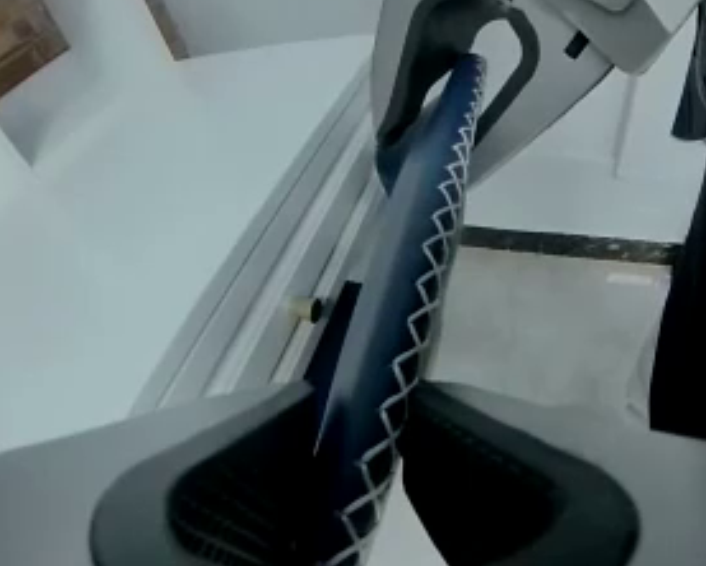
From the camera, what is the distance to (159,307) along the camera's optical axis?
22.2 cm

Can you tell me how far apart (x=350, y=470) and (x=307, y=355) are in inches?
9.71

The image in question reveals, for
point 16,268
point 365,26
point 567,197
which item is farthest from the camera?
point 567,197

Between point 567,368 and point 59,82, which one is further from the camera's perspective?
point 567,368

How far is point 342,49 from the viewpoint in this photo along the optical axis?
0.380m

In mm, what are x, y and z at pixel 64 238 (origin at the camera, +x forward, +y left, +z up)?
(290, 251, 29)

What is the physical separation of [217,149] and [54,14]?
0.552 metres

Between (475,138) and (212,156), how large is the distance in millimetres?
234

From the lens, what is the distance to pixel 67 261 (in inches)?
10.68

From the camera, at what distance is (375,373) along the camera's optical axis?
0.367ft

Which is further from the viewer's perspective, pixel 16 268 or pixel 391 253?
pixel 16 268

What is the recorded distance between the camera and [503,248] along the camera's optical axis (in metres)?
1.059

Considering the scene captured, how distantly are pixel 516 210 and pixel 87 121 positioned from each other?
0.945m

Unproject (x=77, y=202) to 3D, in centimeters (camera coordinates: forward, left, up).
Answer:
(32.0, 26.7, 6.7)

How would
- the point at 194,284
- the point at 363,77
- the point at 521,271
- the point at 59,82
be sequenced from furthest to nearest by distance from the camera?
the point at 521,271 > the point at 59,82 > the point at 363,77 > the point at 194,284

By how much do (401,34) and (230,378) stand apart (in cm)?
23.5

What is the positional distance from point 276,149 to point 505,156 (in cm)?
19.3

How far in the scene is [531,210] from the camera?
3.021ft

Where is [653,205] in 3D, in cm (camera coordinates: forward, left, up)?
(76.5, -71.8, 15.4)

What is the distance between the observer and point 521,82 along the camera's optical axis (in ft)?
0.441

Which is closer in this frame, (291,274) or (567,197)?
(291,274)

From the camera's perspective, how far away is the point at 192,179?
0.962ft

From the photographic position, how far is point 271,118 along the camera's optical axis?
323 mm
